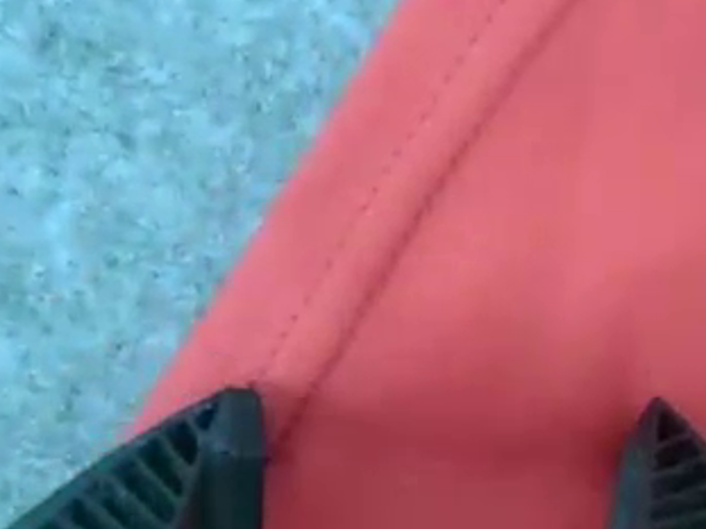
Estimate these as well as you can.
**Need depth of the surface at column 225, row 166 from the camera. (Unit: centimetres) Roughly is fine. Number only.**
13

**What is the direct line distance between the surface at column 693, row 323 and the surface at column 141, row 119 (centimetres)? Roughly is fine. Number only.**
7

**What's the range from the camera to the surface at column 693, row 323 (centimetres)? Roughly is fine. Number only.**
12

**Tell me the distance between the camera and the surface at column 282, row 511. (Unit: centimetres) Roughly is fine. Number only.**
12

**In this picture, how far from the camera is the surface at column 194, row 87 (centimetres)? Roughly is fine. Number only.**
13

**The surface at column 207, row 239 and the surface at column 407, row 466: distance (centimetres)? Roughly is fine. Number only.**
4

**Measure the surface at column 225, row 166 to the surface at column 282, row 511, straight line. (Unit: centimetres) Roughly is fine. Number only.**
4

